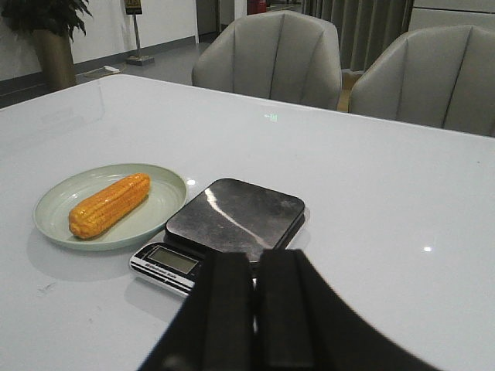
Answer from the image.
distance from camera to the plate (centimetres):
55.7
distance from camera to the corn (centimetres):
46.7
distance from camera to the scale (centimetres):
46.5
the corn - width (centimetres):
4.4
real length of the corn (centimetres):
12.6
